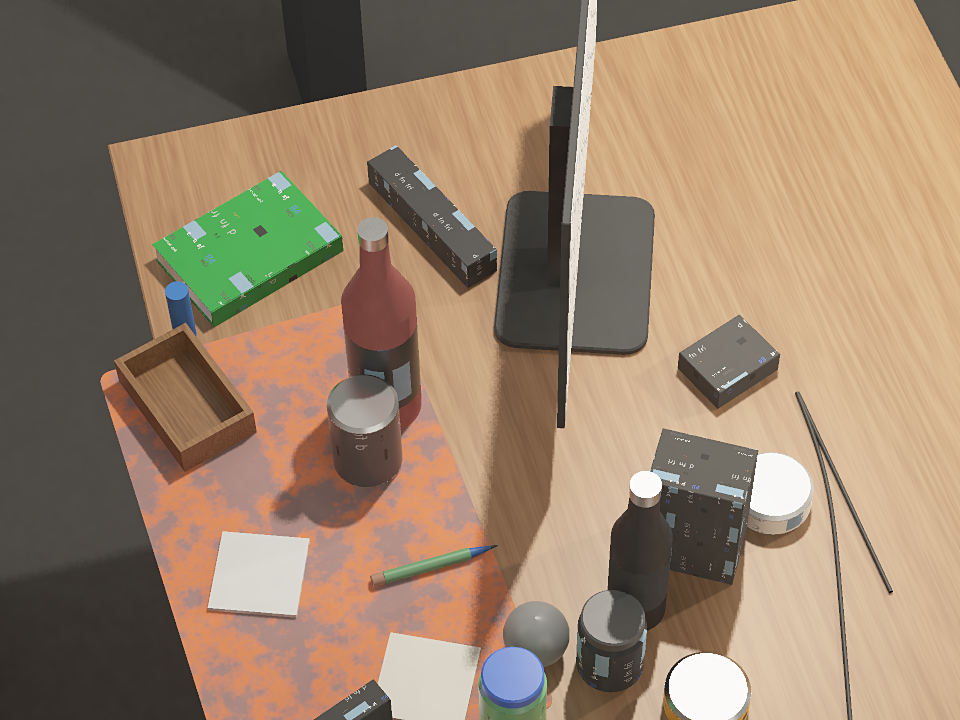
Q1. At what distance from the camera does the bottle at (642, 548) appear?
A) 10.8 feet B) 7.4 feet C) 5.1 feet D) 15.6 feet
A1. B)

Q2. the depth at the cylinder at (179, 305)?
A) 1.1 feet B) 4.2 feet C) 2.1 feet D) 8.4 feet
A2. D)

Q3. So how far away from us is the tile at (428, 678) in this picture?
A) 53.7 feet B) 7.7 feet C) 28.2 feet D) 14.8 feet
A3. B)

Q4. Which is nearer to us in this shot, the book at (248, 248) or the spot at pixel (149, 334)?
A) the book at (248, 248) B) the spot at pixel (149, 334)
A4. A)

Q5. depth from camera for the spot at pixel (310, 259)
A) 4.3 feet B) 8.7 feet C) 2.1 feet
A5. B)

